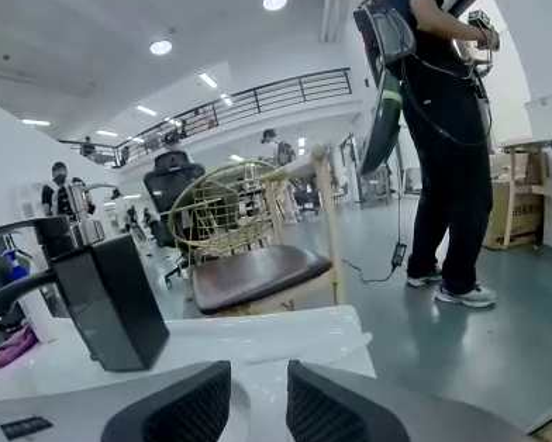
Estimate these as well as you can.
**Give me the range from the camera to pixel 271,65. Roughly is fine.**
about 539 centimeters

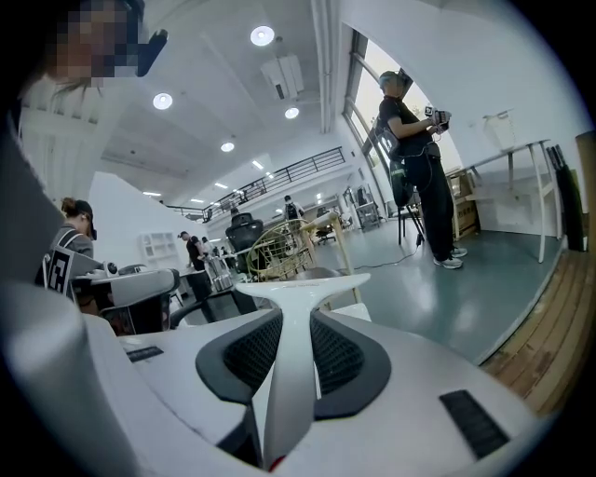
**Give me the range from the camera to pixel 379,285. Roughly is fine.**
about 117 centimeters

